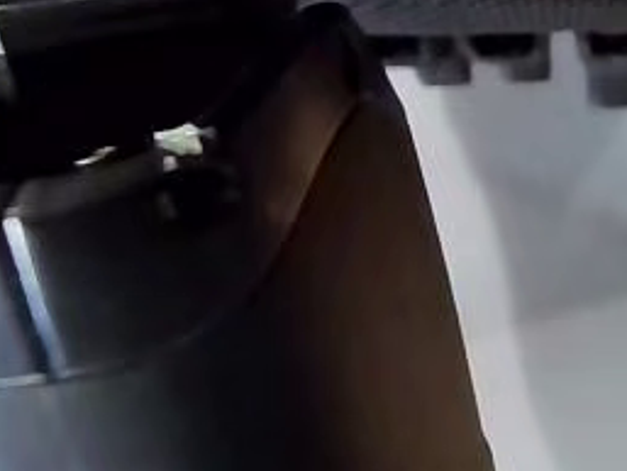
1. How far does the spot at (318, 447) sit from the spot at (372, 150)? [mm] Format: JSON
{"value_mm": 27}
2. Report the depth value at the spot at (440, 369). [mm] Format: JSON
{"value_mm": 83}
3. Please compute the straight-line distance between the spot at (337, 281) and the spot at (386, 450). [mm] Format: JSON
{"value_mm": 18}
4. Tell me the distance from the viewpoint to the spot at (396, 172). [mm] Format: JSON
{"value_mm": 77}
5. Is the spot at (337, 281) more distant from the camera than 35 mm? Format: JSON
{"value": true}
